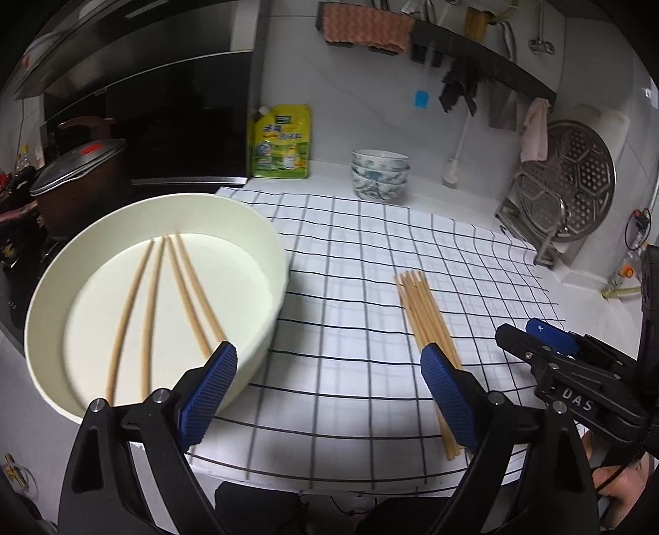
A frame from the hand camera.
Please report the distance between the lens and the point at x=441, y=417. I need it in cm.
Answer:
18.9 cm
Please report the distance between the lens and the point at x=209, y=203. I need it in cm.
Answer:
28.0 cm
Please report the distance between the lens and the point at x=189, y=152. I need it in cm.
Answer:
45.5 cm
